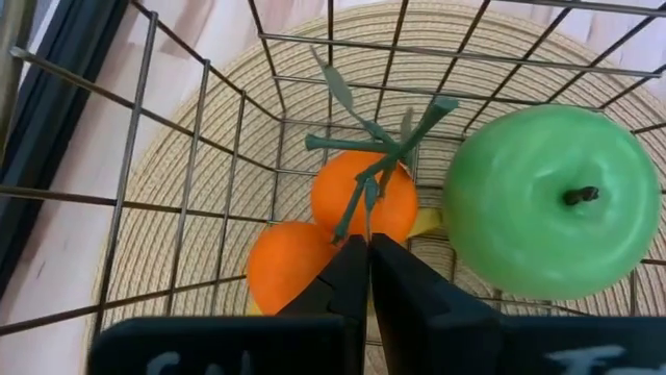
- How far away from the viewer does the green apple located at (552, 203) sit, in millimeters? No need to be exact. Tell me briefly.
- Looks like 120mm.
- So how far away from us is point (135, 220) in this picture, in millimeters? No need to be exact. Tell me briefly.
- Roughly 190mm from the viewpoint.
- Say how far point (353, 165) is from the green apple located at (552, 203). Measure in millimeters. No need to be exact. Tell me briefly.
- I'd say 75mm.
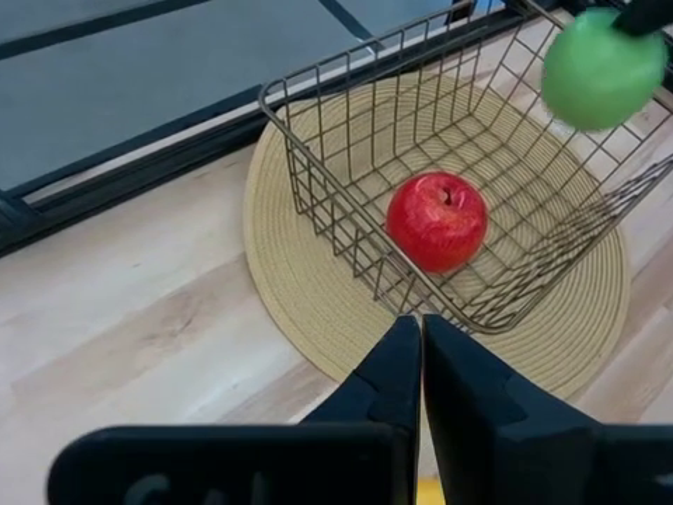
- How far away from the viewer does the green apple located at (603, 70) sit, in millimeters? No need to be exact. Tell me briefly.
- Looks like 277mm.
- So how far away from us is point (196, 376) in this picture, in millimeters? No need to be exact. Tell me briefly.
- Roughly 332mm from the viewpoint.
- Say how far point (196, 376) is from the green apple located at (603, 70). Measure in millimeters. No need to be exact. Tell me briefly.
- I'd say 344mm.
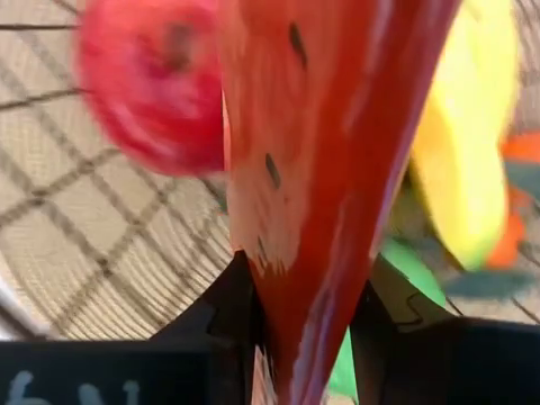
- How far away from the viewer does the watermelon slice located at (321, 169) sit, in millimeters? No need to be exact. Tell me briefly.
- Looks like 57mm.
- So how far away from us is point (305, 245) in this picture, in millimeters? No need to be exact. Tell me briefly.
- Roughly 64mm from the viewpoint.
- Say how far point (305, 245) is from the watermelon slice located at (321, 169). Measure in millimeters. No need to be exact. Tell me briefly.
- I'd say 15mm.
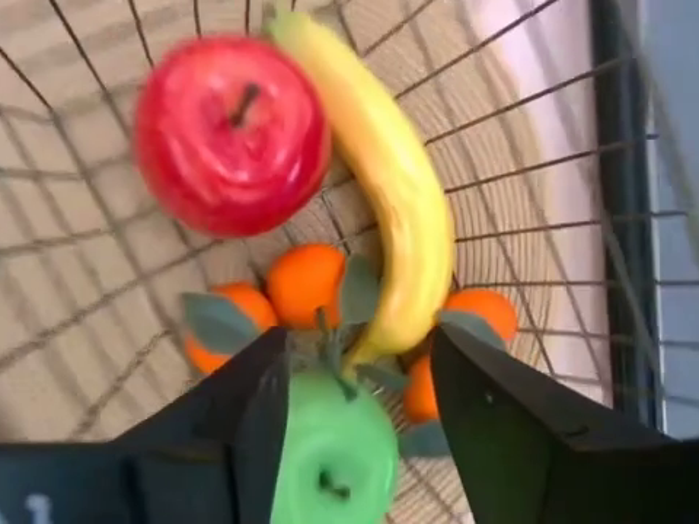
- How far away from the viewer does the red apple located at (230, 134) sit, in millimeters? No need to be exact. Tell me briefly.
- Looks like 165mm.
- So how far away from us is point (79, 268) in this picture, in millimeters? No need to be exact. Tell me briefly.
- Roughly 212mm from the viewpoint.
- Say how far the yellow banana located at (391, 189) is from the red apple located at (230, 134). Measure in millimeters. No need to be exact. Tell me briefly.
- I'd say 80mm.
